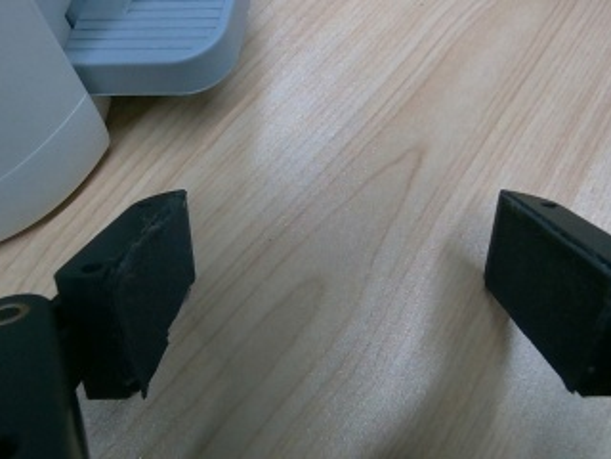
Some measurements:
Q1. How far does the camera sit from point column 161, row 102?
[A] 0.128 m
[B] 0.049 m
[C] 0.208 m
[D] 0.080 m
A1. A

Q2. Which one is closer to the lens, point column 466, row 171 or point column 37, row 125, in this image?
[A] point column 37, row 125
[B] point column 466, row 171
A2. A

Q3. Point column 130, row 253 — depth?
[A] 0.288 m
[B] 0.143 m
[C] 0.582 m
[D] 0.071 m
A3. D

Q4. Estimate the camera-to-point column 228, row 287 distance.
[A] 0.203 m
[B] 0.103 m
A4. B

